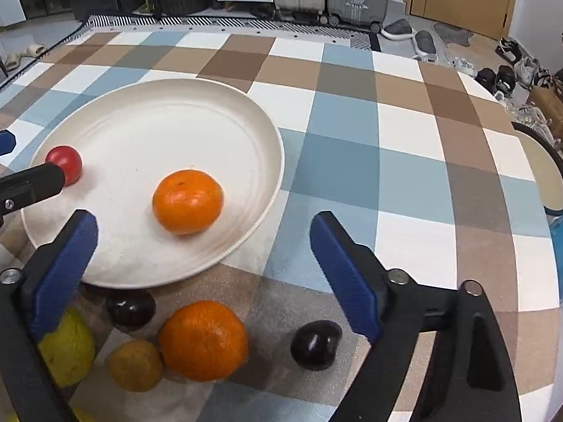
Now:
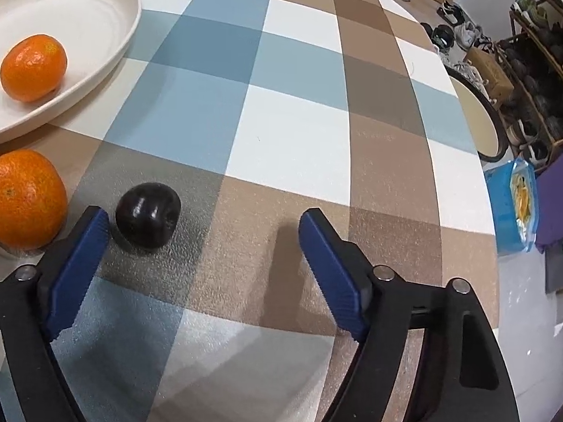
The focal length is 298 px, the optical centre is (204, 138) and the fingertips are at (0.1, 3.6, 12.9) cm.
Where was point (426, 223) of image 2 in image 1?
[508, 312]
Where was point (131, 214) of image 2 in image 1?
[307, 348]
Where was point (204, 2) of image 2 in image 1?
[322, 114]
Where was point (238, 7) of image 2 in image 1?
[352, 118]
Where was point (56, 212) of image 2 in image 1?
[244, 356]
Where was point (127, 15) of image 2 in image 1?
[269, 146]
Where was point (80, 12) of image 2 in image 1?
[211, 130]
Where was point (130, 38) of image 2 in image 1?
[282, 179]
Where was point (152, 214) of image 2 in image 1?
[326, 347]
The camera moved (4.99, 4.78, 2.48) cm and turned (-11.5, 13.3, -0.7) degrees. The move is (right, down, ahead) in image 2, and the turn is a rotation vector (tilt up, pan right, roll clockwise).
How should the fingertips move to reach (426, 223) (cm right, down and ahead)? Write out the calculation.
In image 1: (508, 312)
Lens distortion: too large to triangulate
Estimated depth: about 13.3 cm
Right of the camera: about 13.0 cm
Down from the camera: about 5.0 cm
Offset = (right, down, depth) - fingertips = (13.0, 5.0, 13.3) - (0.1, 3.6, 12.9) = (12.9, 1.4, 0.4) cm
Between the fingers? no
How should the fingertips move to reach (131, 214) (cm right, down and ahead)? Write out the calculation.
In image 1: (307, 348)
Lens distortion: too large to triangulate
Estimated depth: about 11.2 cm
Right of the camera: about -2.8 cm
Down from the camera: about 3.0 cm
Offset = (right, down, depth) - fingertips = (-2.8, 3.0, 11.2) - (0.1, 3.6, 12.9) = (-2.9, -0.6, -1.7) cm
Between the fingers? maybe
